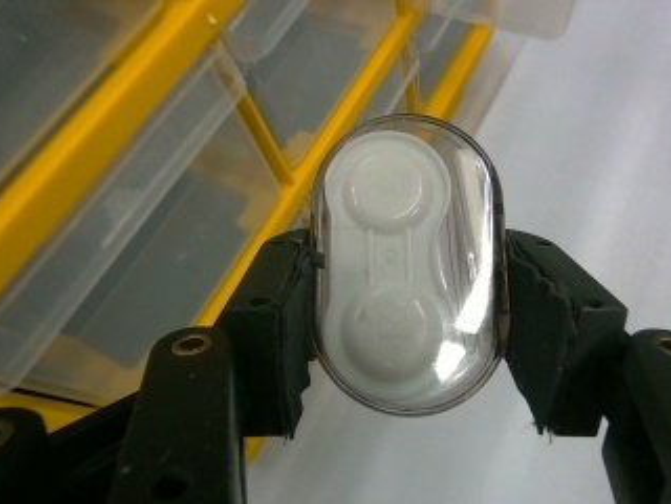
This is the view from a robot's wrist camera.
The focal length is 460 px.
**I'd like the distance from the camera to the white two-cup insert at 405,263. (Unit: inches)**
3.3 inches from the camera.

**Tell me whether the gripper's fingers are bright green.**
No, the gripper's fingers are black.

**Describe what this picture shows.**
A black two-fingered gripper holds a clear oval case with a white insert inside, in front of a yellow-framed rack with translucent drawers.

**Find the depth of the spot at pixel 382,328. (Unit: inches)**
The depth is 3.1 inches.

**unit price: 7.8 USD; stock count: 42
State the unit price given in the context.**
The unit price is 7.8 USD.

